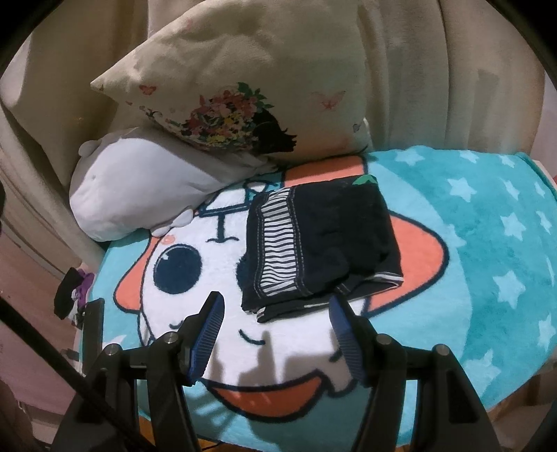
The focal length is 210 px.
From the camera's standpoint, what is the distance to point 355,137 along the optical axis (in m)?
0.297

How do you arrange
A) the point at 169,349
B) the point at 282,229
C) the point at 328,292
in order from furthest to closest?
the point at 282,229 > the point at 328,292 > the point at 169,349

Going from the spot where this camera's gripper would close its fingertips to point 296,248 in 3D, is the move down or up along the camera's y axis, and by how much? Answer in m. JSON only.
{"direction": "up", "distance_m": 0.026}

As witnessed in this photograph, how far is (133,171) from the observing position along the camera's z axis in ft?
0.929

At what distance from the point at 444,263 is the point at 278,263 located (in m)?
0.198

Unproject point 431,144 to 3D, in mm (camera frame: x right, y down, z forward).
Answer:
(311, -189, 311)

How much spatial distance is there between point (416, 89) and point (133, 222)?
1.838 ft

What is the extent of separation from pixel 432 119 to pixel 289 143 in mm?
284

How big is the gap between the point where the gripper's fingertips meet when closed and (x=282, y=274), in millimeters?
85

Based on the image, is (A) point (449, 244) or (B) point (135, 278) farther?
(B) point (135, 278)

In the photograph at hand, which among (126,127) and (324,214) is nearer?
(324,214)

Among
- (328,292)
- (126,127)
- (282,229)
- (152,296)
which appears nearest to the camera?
(328,292)

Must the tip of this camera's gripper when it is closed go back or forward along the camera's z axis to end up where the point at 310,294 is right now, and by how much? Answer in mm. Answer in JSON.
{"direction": "forward", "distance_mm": 68}

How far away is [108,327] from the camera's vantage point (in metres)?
0.278

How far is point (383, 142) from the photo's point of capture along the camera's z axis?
327mm

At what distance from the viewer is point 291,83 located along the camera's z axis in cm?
19.7

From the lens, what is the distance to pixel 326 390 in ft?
0.528

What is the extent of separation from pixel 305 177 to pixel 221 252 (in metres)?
0.175

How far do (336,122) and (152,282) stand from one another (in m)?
0.374

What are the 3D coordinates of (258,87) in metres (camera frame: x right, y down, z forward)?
(-0.020, -0.174, 0.201)

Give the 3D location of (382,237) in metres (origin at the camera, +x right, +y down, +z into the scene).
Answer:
(0.106, -0.001, 0.193)

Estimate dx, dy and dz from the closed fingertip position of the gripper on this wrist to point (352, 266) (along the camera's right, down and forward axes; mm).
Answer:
(68, -12, 53)

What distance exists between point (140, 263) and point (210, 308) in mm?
326

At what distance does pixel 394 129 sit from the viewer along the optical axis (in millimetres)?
304

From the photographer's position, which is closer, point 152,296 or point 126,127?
point 152,296

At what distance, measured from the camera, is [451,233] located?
208mm

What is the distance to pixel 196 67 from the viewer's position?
6.77 inches
